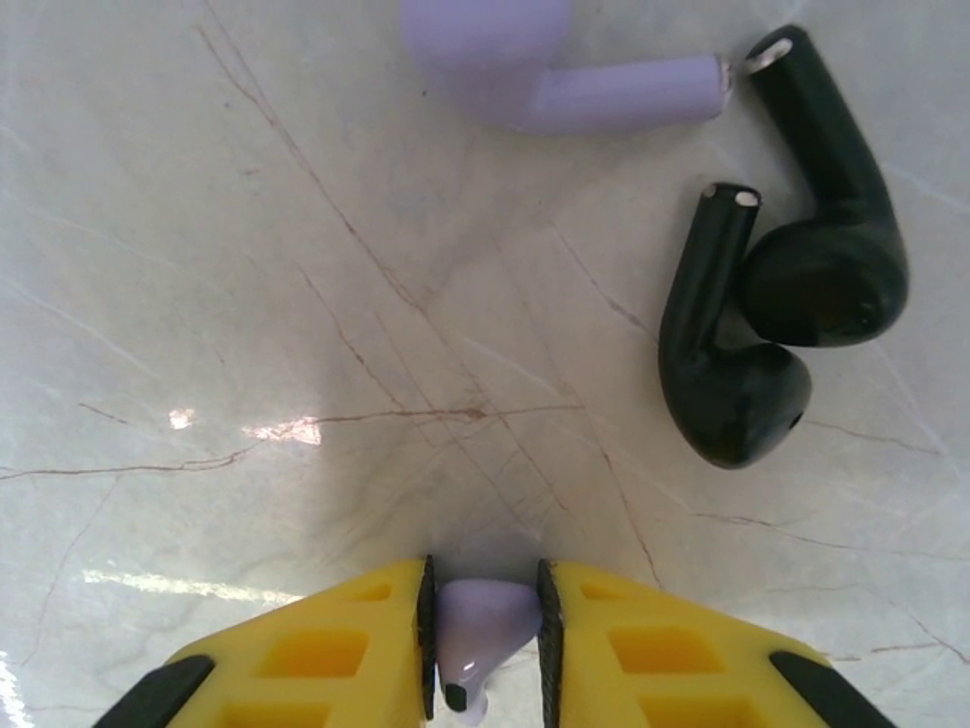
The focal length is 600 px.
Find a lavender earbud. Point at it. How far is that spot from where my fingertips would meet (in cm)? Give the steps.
Where the fingertips would meet: pixel (487, 590), depth: about 9.3 cm
Lavender earbud: pixel (482, 53), depth: about 5.5 cm
Forward = object depth - fingertip depth = 5.5 - 9.3 = -3.8 cm
Right of the fingertips: about -0.1 cm
Down from the fingertips: about -6.4 cm
Distance = sqrt(forward^2 + right^2 + down^2) = sqrt((-3.8)^2 + (-0.1)^2 + (-6.4)^2) = 7.4 cm
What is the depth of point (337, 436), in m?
0.083
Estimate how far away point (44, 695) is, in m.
0.109
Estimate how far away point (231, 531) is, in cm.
9.1
